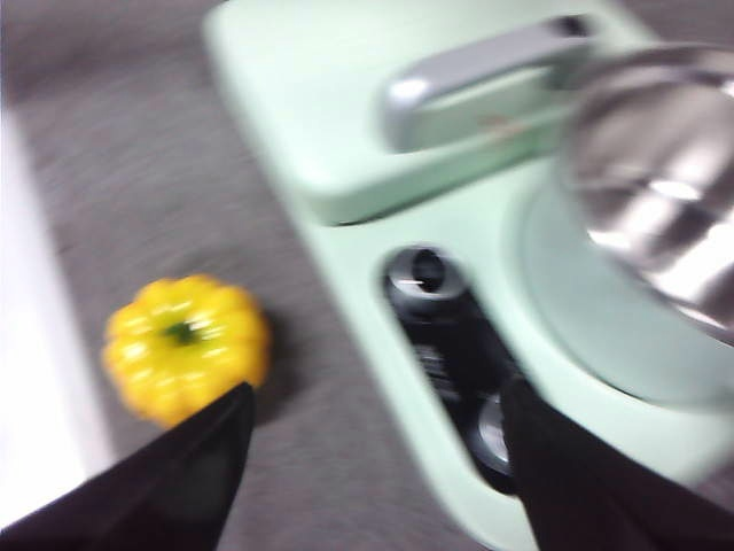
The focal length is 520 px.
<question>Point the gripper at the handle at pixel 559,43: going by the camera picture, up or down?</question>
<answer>up</answer>
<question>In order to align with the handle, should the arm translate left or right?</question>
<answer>right</answer>
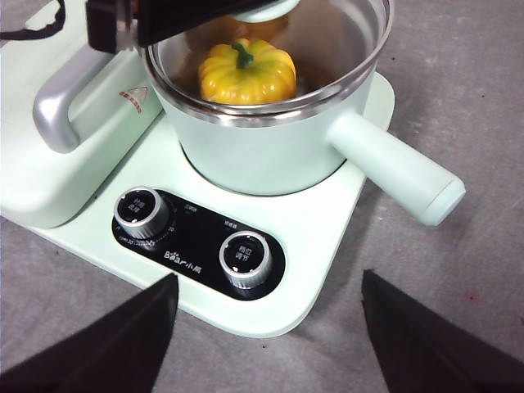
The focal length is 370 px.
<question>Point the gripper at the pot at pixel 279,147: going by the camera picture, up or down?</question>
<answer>up</answer>
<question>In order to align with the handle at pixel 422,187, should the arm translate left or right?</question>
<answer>right</answer>
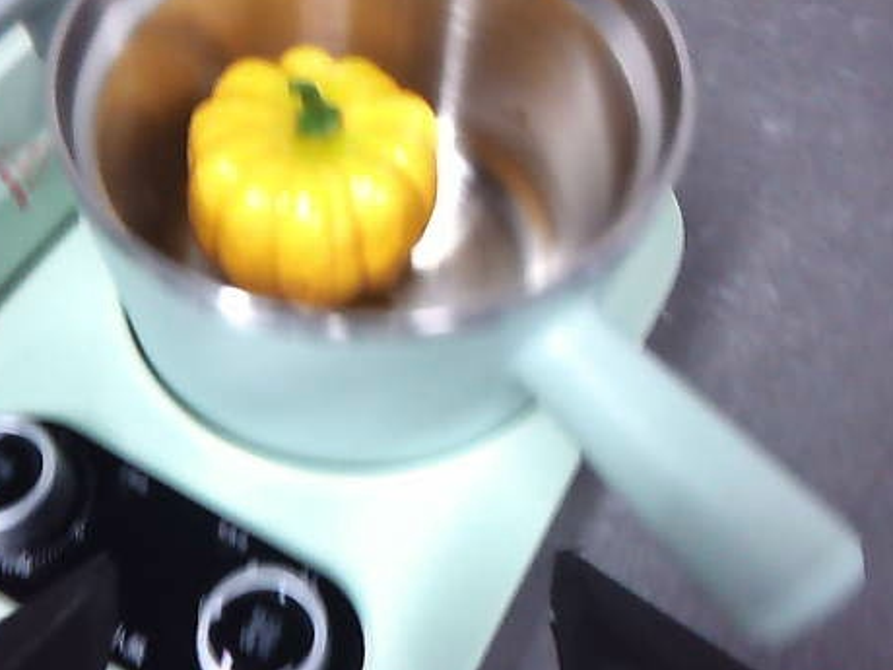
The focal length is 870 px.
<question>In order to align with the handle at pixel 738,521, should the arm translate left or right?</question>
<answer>right</answer>
